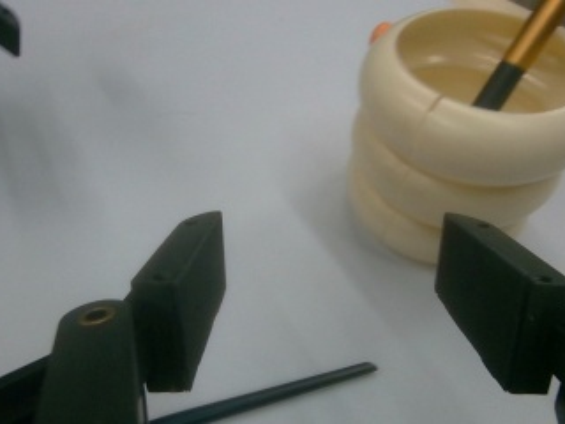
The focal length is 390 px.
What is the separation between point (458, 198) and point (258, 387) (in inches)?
4.89

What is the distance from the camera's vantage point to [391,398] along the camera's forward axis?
0.569 feet

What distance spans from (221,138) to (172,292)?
21.9cm

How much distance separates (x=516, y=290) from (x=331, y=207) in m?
0.168

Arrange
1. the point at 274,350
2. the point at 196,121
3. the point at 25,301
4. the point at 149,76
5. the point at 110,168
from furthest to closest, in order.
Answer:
1. the point at 149,76
2. the point at 196,121
3. the point at 110,168
4. the point at 25,301
5. the point at 274,350

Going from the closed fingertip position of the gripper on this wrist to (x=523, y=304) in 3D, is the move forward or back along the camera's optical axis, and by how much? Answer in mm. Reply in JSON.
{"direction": "back", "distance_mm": 42}

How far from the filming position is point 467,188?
0.158 metres

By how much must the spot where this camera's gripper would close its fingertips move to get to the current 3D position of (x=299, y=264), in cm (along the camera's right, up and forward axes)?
(-0.3, -2.3, 10.4)

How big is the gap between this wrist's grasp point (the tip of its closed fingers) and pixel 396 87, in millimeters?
77

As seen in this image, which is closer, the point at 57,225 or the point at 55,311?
the point at 55,311

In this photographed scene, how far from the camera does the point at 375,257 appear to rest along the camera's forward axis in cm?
21.7

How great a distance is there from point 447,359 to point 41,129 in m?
0.307

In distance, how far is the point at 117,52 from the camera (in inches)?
13.52

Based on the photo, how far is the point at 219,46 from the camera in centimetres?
34.6

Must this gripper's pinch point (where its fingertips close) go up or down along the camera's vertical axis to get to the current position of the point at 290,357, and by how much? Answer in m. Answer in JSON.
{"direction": "down", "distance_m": 0.064}

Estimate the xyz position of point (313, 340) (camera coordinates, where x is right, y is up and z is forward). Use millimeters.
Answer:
(16, -64, 191)

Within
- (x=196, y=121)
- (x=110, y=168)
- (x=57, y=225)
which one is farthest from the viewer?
(x=196, y=121)

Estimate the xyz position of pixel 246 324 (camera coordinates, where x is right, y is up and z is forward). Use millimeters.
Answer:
(-18, -57, 197)

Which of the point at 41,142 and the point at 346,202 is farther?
the point at 41,142

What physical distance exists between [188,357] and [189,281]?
0.047 ft

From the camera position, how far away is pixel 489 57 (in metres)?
0.193

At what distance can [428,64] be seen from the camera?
0.200 meters

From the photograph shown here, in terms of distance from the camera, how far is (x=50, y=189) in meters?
0.254

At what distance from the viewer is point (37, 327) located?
200mm

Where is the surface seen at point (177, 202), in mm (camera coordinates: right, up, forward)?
(-66, 6, 244)

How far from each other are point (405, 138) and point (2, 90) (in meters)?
0.324
